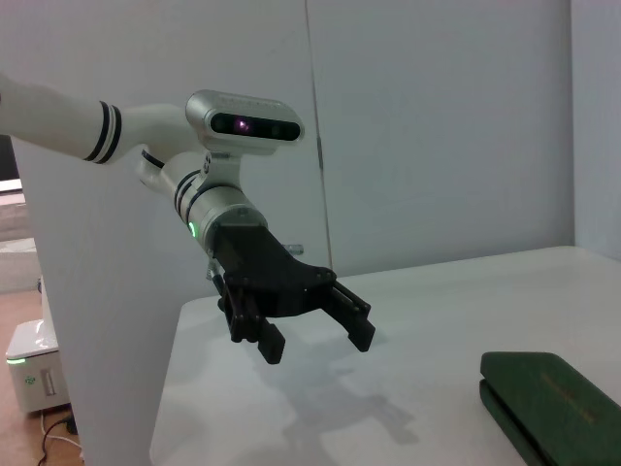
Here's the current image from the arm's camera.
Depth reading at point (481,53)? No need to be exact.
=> 86 cm
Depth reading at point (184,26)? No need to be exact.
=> 78 cm
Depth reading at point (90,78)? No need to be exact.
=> 77 cm
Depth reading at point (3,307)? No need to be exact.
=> 301 cm
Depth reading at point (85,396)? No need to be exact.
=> 85 cm
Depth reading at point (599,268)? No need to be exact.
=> 83 cm
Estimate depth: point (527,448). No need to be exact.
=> 42 cm
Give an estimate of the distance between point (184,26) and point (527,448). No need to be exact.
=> 64 cm
